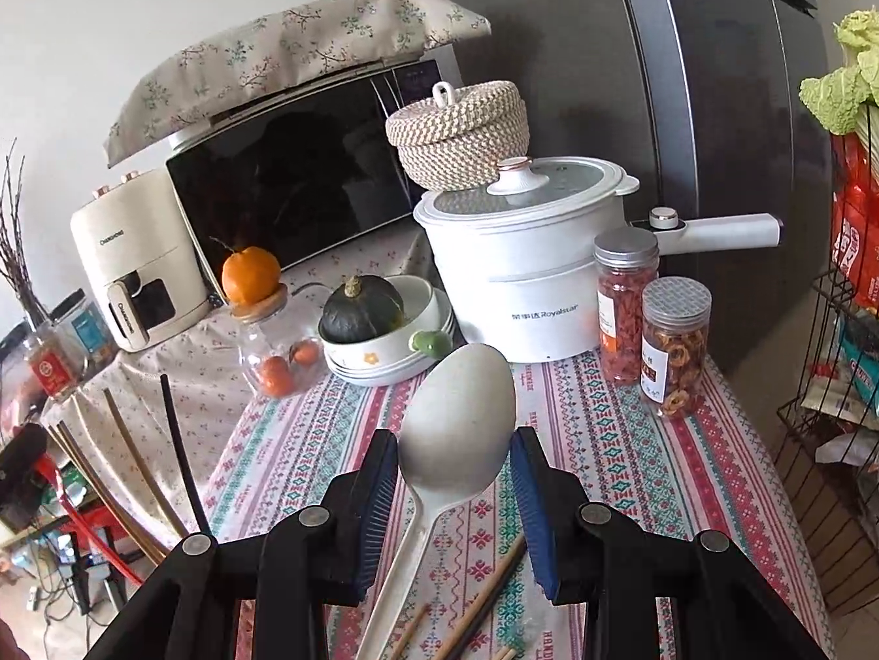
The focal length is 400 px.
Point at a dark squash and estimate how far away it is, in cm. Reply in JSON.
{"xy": [364, 309], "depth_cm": 44.2}
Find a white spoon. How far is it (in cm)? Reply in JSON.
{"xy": [459, 421], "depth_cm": 11.7}
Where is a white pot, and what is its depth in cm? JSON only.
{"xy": [513, 241], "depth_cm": 33.9}
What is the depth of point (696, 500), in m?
0.251
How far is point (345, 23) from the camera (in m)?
0.431
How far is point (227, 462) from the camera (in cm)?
41.5
